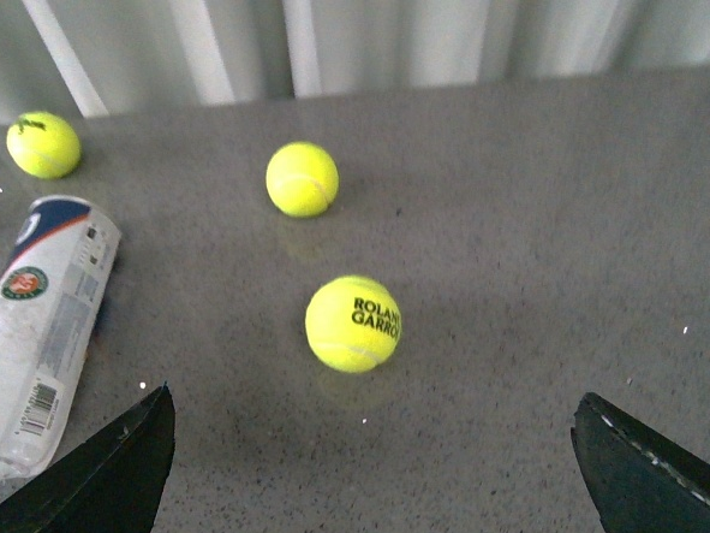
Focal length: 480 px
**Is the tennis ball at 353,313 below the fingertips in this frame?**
no

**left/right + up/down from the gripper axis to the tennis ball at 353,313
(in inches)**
right 0.4 in, down 4.0 in

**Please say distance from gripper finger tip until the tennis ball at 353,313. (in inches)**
approx. 8.7 in

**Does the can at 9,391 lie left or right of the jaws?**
left

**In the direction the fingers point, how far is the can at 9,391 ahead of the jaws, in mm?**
approx. 150 mm

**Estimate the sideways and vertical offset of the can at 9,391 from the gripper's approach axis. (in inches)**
left 8.1 in, down 5.2 in

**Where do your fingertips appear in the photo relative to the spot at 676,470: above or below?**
above

